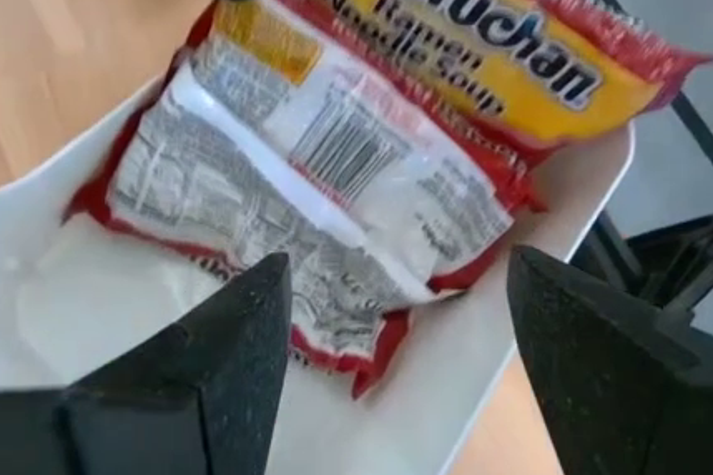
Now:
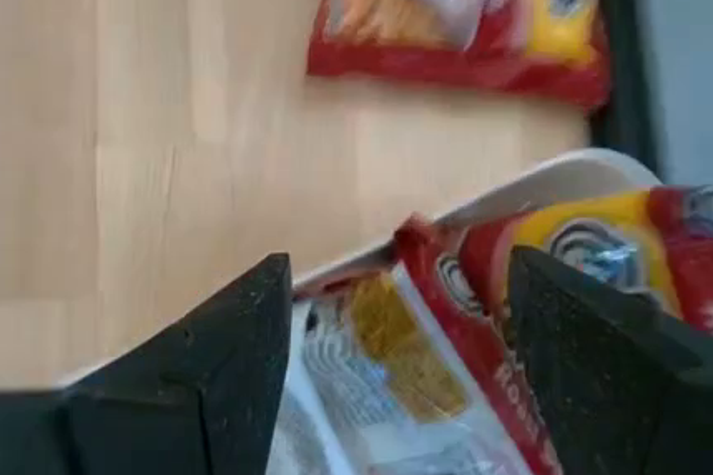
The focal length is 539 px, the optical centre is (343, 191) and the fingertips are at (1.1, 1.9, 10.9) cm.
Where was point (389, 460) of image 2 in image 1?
[299, 138]
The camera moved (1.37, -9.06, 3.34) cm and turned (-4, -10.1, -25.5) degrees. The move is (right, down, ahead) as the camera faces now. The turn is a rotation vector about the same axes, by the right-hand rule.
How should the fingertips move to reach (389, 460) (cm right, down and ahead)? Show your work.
In image 1: (299, 138)
Lens distortion: small
Corrected for the turn = (299, 138) rotated by (4, 10.1, 25.5) degrees = (427, 107)
Parallax in y = 107 - 460 = -353 px
Pixels from centre = 107 - 191 = -84 px
Depth = (focal length × move down - pixels from centre × move ahead) / parallax = (539 × (-9.06) - (-84) × 3.34) / (-353) = (-4883.34 - (-280.56)) / (-353) = -4602.78 / (-353) = 13.0 cm
Right of the camera = (x - centre x) × depth / focal length = (389 - 343) × 13.0 / 539 = 1.1 cm
Down from the camera = (y - centre y) × depth / focal length = (460 - 191) × 13.0 / 539 = 6.5 cm
Offset = (right, down, depth) - fingertips = (1.1, 6.5, 13.0) - (1.1, 1.9, 10.9) = (0.0, 4.6, 2.1) cm
Between the fingers? no
